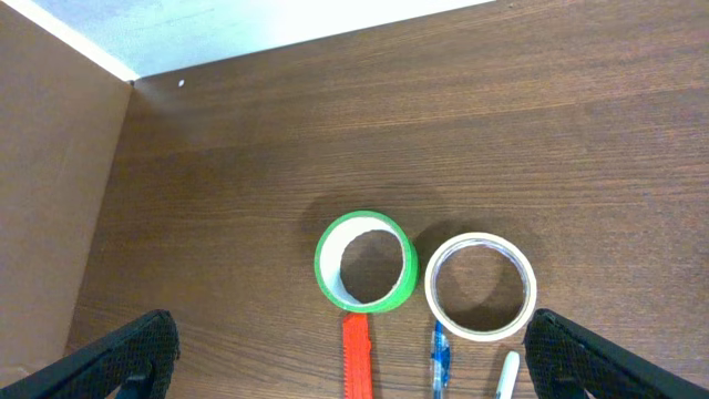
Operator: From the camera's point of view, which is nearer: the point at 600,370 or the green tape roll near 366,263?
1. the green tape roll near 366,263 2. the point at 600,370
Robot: 2
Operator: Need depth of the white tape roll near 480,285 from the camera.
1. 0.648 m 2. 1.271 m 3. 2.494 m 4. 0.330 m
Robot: 4
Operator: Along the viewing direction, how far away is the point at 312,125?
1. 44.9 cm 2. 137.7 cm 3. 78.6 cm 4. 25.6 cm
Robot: 1
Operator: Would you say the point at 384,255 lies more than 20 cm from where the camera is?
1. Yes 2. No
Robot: 1
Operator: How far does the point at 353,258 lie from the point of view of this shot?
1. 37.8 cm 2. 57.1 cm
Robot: 1
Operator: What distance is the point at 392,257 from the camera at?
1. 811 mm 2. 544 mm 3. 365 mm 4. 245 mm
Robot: 3
